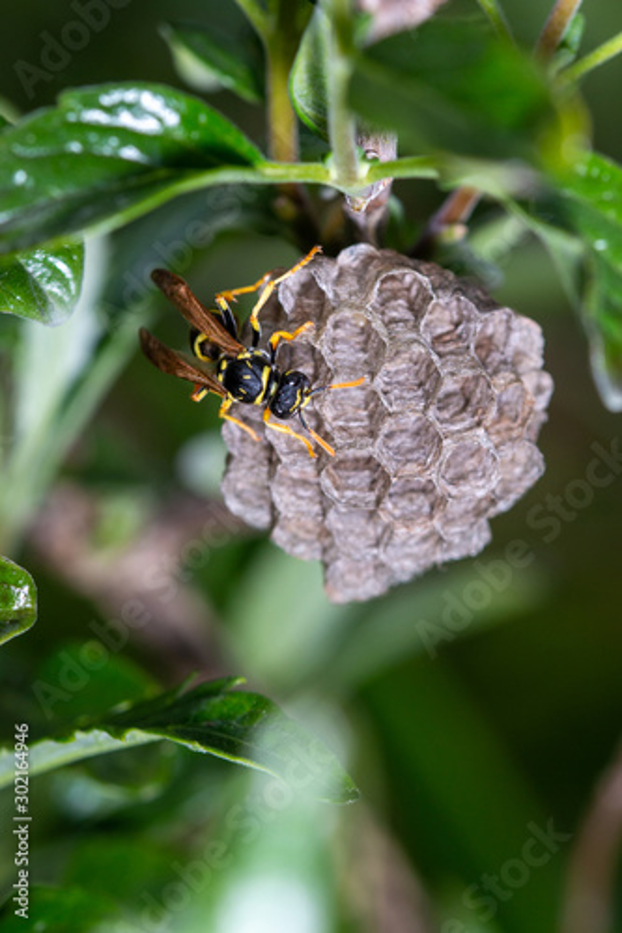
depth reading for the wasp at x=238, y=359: 0.122 m.
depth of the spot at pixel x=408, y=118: 0.076 m.
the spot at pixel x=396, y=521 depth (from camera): 0.107 m.
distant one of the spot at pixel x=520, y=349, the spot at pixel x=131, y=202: The spot at pixel x=520, y=349.
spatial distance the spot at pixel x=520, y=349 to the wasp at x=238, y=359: 0.026 m.
